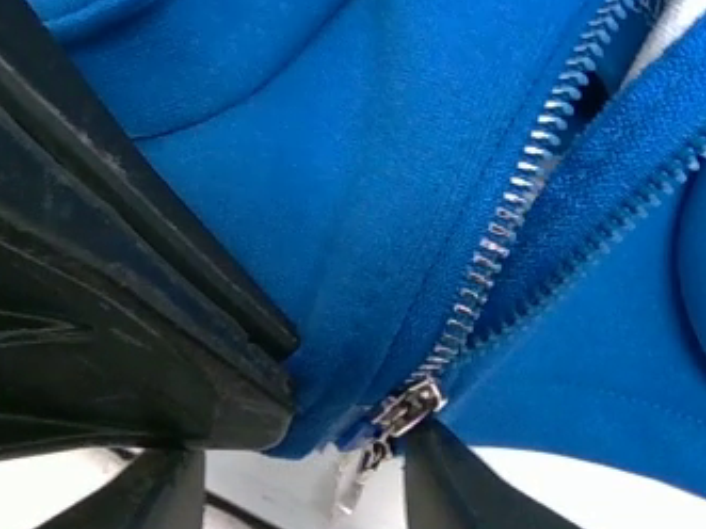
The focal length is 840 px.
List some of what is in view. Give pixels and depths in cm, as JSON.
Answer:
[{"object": "small metal zipper slider", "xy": [408, 408], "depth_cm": 13.0}]

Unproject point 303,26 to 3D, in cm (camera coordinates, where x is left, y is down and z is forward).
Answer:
(0.9, -4.2, 14.9)

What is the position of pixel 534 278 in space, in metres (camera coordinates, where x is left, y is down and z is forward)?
(-0.027, 0.002, 0.129)

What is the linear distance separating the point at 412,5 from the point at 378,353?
0.060 metres

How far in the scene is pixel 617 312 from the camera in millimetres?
167

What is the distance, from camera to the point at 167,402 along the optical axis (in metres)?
0.118

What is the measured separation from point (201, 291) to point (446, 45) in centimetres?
6.0

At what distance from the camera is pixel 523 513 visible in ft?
0.320

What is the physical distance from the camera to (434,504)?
0.109 meters

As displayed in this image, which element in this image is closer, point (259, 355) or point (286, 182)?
point (259, 355)

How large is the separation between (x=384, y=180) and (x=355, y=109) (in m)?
0.016

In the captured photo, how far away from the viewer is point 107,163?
0.334 feet

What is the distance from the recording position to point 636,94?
0.416ft

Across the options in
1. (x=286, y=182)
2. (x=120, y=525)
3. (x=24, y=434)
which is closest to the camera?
(x=120, y=525)

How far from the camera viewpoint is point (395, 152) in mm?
136

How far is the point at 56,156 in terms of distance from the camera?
3.81 inches

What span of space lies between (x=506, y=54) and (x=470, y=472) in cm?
6.7

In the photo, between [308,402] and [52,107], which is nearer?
[52,107]
